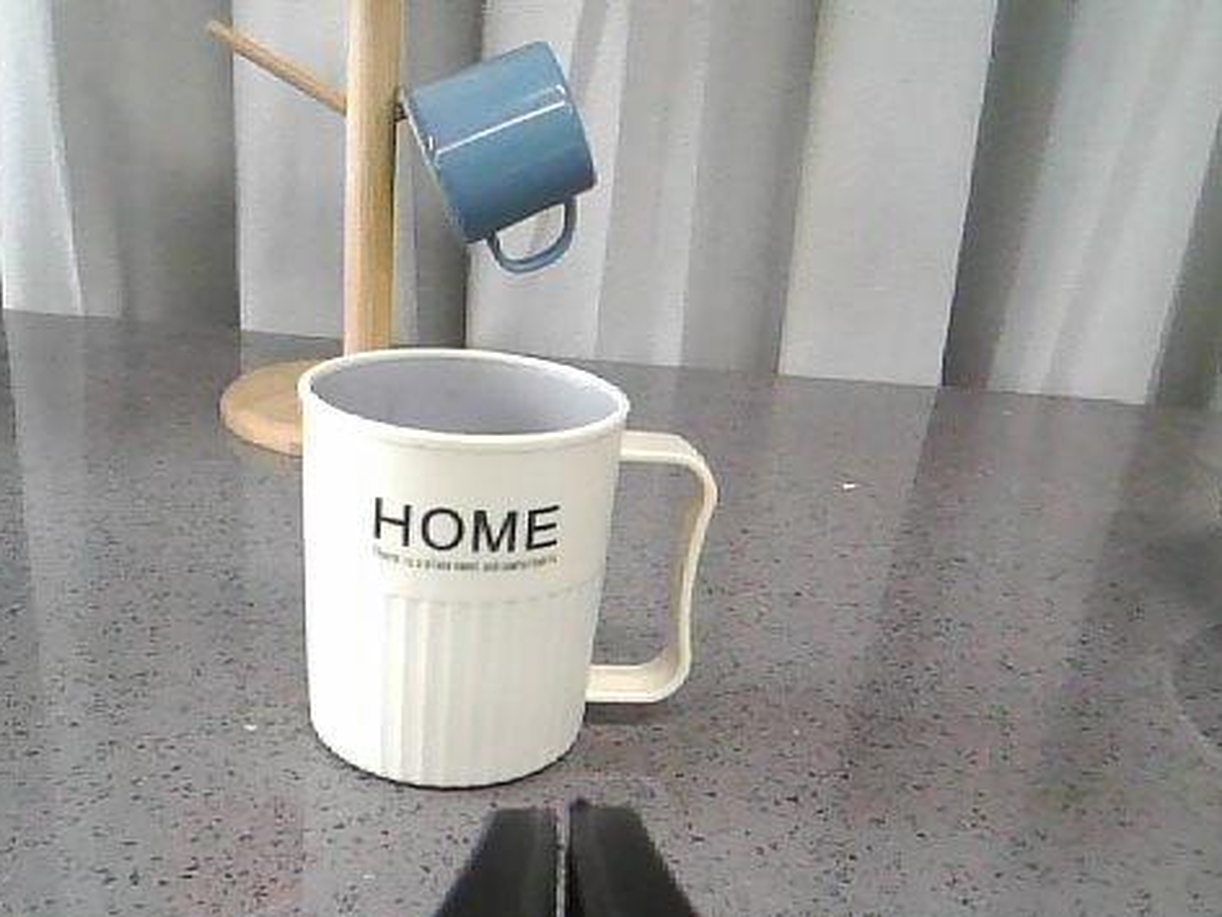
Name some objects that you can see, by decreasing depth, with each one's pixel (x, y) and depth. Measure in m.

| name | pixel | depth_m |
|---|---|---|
| wooden mug rack | [260, 407] | 0.569 |
| blue mug | [503, 138] | 0.531 |
| white mug | [456, 503] | 0.290 |

